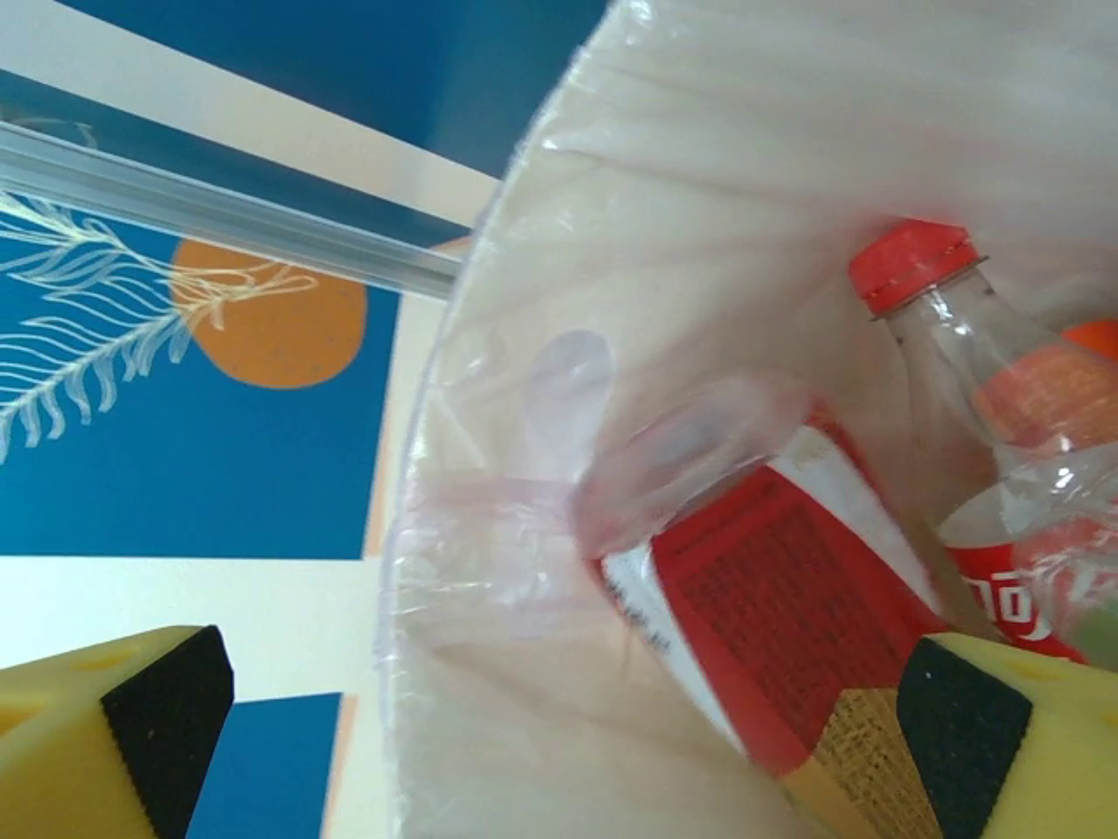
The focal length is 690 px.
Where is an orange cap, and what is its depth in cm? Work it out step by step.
Position in the image: (917, 254)
Edges: (894, 229), (927, 287)
Apparent size = sqrt((927 - 894)^2 + (287 - 229)^2) = 67 px
Actual size: about 2.0 cm
Depth = focal length * actual size / apparent size = 690 * 2.0 / 67 = 20.6 cm
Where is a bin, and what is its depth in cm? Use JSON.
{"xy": [724, 147], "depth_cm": 15.6}
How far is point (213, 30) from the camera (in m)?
0.29
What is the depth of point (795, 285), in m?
0.20
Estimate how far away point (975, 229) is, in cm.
19.4
